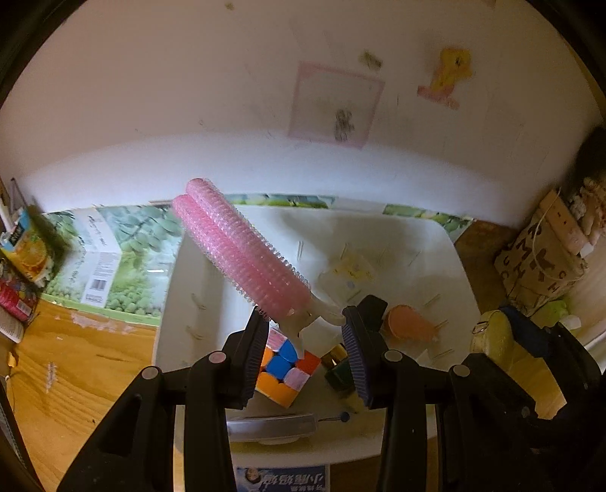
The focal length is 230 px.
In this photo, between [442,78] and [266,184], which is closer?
[442,78]

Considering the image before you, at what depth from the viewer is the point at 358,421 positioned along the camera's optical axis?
19.4cm

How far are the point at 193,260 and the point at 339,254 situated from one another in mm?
186

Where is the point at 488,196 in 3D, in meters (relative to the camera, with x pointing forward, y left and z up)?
(0.242, -0.258, 0.078)

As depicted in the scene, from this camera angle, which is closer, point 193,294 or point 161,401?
point 161,401

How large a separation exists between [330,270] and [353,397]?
0.506ft

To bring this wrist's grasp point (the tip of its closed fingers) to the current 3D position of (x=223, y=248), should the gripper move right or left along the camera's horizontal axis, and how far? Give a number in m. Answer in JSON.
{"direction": "left", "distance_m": 0.036}

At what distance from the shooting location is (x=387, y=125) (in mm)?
178

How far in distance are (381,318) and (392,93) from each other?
235mm

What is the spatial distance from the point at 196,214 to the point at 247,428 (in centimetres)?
16.2

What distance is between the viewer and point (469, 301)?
0.686 ft

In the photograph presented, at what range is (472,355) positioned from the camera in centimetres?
8.7

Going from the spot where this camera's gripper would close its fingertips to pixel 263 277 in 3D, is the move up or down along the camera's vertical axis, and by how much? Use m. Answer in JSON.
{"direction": "up", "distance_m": 0.024}

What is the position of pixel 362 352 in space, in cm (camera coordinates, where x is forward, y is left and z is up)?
(8.0, -2.2, -3.8)

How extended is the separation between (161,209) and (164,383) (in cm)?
22.5

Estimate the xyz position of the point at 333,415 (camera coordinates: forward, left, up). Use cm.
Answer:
(19.8, -3.2, -16.9)

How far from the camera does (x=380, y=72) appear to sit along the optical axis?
138 mm

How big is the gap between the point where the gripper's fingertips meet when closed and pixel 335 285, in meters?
0.16

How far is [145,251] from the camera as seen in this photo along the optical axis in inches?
11.15

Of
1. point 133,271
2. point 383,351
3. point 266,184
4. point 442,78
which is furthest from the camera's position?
point 133,271

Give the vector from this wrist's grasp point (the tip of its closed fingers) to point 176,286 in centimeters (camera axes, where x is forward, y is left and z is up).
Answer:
(5.8, 11.5, 0.4)

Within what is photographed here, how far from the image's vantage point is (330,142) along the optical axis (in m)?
0.19

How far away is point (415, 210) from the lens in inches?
10.34

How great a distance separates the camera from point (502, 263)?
0.34m

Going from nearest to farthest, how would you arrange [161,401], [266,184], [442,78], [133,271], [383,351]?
[161,401], [383,351], [442,78], [266,184], [133,271]

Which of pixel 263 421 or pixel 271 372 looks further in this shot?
pixel 271 372

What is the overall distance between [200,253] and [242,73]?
0.640 ft
